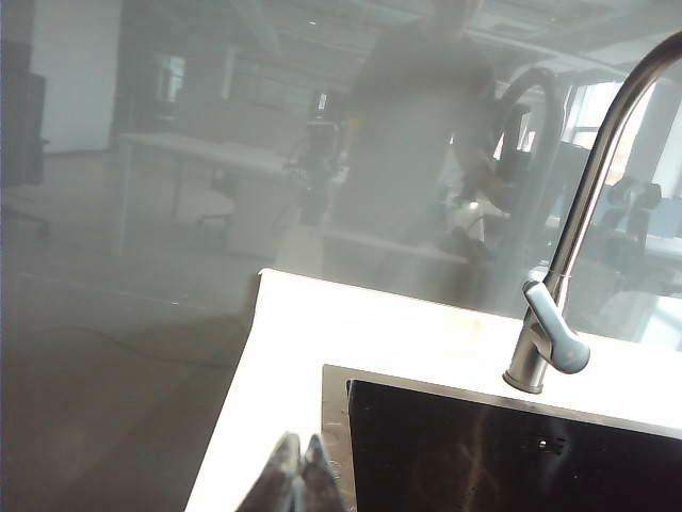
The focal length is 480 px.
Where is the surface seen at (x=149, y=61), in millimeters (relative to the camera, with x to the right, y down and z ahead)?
(-224, -219, 543)

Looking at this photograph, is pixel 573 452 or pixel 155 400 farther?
pixel 155 400

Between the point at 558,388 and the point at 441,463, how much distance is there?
0.188 meters

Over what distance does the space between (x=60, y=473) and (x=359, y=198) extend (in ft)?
1.791

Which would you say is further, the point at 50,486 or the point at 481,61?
the point at 50,486

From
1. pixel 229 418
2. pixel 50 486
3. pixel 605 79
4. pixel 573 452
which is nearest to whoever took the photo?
pixel 229 418

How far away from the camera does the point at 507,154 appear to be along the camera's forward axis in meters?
0.601

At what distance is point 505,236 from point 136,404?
1.738 ft

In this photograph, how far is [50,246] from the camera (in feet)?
1.913

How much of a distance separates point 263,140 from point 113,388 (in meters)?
0.375

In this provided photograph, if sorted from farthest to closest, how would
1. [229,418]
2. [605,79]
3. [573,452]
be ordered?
[605,79]
[573,452]
[229,418]

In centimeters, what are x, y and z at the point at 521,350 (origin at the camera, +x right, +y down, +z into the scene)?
(20.0, 10.8, 56.6)

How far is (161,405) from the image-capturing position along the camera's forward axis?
64.2 centimetres

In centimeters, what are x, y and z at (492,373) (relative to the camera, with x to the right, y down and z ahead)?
(17.5, 14.3, 59.4)

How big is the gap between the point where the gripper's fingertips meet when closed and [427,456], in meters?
0.455

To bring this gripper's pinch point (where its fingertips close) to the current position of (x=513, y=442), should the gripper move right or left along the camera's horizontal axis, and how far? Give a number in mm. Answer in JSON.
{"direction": "right", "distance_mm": 181}

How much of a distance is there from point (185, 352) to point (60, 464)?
0.237 metres

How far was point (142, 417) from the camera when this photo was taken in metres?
0.644

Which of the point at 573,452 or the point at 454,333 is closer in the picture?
the point at 573,452

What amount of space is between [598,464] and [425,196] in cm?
35.5

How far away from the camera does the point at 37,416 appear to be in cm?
63.2

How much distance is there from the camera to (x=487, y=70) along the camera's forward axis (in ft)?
1.887

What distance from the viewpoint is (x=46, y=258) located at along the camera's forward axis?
1.923 feet

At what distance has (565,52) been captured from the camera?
576 mm

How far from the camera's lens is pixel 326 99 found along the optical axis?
1.867ft

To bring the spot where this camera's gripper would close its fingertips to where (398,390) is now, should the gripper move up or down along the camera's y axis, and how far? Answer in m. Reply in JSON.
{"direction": "down", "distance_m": 0.098}

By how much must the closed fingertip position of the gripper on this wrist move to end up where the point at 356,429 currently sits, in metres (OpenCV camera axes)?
(0.016, 0.138, 0.400)
